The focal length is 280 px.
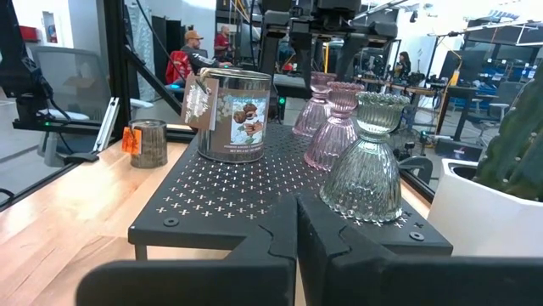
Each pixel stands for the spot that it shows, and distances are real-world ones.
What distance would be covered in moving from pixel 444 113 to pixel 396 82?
991mm

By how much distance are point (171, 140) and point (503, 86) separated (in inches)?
189.47

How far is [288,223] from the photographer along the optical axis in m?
0.075

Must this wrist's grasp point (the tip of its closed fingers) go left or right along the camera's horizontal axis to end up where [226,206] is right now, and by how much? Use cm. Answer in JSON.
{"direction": "left", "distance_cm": 4.3}

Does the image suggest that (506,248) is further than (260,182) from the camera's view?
Yes

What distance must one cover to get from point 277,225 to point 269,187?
177 mm

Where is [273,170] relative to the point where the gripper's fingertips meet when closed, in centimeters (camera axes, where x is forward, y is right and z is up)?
(17.9, -0.6, 0.3)

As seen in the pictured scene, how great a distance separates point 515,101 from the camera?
0.993ft

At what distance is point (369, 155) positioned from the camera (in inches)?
8.39

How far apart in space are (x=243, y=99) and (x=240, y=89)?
1.0cm

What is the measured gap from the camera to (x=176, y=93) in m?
1.257

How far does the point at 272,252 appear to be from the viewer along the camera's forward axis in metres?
0.060

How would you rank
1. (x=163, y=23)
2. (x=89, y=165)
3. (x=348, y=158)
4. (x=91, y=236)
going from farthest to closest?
(x=163, y=23), (x=89, y=165), (x=91, y=236), (x=348, y=158)

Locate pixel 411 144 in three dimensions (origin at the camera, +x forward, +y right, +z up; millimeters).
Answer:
(2623, 1361, 99)

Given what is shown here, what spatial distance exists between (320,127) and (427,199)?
39.6 centimetres

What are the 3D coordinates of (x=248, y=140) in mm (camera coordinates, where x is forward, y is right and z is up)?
(288, -22, 15)

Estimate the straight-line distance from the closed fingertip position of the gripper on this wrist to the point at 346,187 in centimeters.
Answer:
12.0

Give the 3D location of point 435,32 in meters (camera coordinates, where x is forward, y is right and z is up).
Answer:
(4.101, 2.509, 1.842)

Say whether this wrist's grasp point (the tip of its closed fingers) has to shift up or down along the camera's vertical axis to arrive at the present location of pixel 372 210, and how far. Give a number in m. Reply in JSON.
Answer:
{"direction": "down", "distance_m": 0.024}

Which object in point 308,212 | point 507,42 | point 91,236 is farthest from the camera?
point 507,42

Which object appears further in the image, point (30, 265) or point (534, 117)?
point (30, 265)

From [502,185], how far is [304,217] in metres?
0.332

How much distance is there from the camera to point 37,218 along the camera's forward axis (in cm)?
38.5

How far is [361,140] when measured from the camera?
0.722ft

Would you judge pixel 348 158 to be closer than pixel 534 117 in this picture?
Yes

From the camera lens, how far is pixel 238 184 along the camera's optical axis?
24.9cm

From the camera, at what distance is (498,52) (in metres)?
4.007
